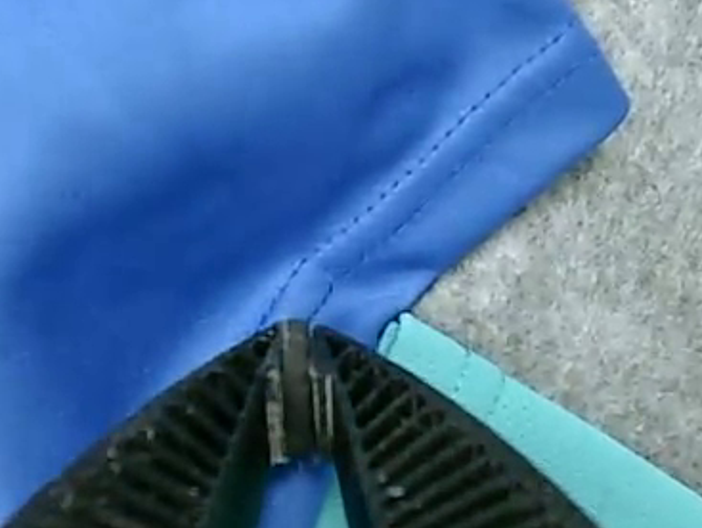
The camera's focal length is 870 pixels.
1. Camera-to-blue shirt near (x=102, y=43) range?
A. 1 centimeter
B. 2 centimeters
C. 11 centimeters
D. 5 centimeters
C
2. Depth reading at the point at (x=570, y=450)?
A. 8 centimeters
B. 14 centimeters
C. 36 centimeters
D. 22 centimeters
B
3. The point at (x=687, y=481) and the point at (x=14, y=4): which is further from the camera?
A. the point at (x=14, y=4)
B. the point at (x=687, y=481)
B
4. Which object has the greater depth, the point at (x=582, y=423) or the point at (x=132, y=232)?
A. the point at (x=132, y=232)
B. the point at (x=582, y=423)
B
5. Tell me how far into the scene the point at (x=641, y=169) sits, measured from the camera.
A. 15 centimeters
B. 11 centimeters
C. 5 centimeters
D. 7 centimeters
A
